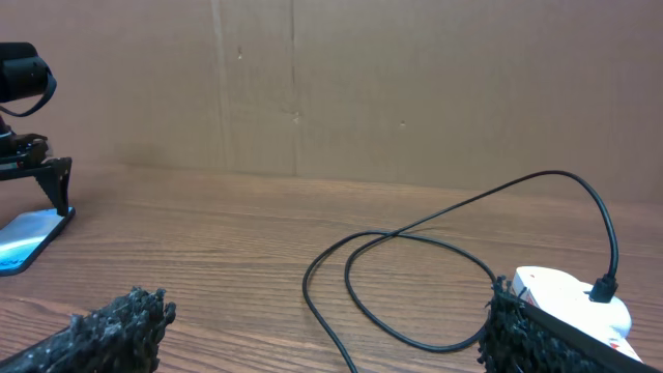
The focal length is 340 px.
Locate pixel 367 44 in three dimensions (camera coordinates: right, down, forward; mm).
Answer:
(64, -232, 552)

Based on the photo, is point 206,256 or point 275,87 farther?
point 275,87

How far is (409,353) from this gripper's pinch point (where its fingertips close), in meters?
0.246

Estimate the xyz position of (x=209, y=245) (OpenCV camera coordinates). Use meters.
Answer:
(-0.161, 0.081, 0.454)

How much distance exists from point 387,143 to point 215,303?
39.5 centimetres

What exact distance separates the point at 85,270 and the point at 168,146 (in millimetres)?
347

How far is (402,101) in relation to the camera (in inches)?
22.71

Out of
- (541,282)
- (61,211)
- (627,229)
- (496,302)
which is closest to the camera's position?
(496,302)

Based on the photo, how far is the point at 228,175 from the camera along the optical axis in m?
0.669

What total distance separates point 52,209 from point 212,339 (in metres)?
0.400

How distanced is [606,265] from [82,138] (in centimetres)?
95.7

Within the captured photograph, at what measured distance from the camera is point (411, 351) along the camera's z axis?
301 mm

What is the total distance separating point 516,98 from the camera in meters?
0.542

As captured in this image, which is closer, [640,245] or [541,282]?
[541,282]

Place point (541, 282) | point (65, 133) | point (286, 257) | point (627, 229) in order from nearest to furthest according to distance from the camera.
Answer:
point (541, 282)
point (286, 257)
point (627, 229)
point (65, 133)

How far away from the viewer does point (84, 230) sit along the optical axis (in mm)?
485

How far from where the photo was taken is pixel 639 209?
54.3 centimetres

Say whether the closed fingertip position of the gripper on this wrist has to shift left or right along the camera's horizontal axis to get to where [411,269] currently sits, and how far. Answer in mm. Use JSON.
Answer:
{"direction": "right", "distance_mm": 101}

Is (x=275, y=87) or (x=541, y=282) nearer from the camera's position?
(x=541, y=282)

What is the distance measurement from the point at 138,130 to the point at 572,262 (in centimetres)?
78.1

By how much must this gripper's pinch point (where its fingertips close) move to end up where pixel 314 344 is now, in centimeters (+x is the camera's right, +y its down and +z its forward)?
(-1.3, 11.2, 21.3)

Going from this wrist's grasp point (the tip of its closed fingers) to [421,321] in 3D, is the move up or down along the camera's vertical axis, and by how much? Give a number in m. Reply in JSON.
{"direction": "down", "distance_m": 0.101}

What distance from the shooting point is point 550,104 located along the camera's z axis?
53.6cm

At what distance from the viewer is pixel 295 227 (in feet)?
1.616

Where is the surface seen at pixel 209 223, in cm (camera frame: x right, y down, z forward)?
(-17.9, 5.8, 50.5)

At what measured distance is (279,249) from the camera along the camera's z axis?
444 millimetres

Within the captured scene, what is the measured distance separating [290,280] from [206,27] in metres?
0.469
